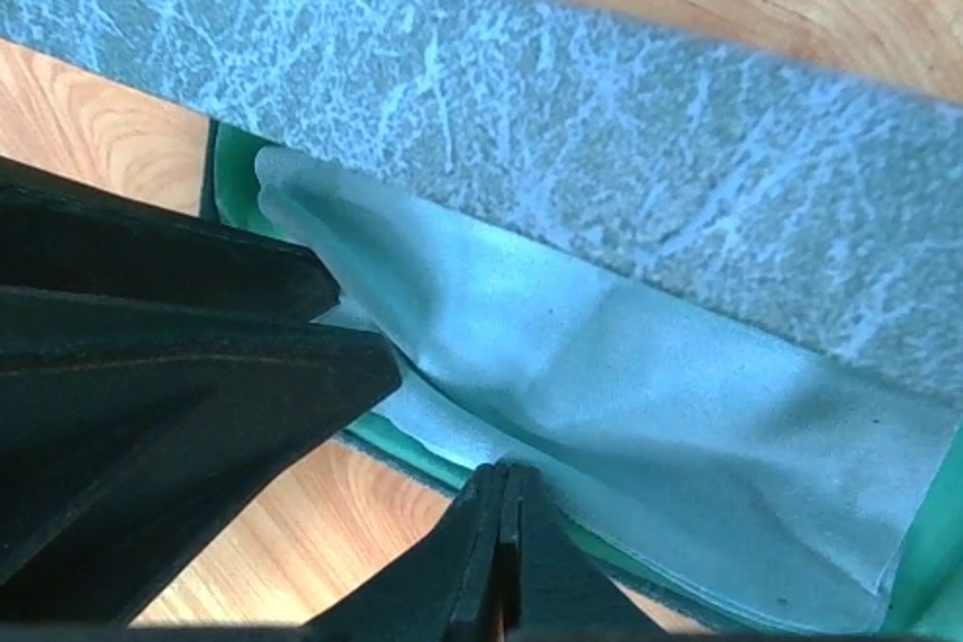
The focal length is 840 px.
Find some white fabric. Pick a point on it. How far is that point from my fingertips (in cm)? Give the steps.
Where the fingertips would meet: pixel (509, 487), depth ≈ 14.9 cm
White fabric: pixel (730, 458), depth ≈ 13.9 cm
Ahead = object depth − fingertip depth = 13.9 − 14.9 = -1.0 cm
Right of the fingertips ≈ 3.7 cm
Down from the fingertips ≈ -0.6 cm
Distance = √(ahead² + right² + down²) = √((-1.0)² + 3.7² + (-0.6)²) = 3.9 cm
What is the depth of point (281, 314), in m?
0.165
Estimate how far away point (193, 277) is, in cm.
15.0
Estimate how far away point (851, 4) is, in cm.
12.4
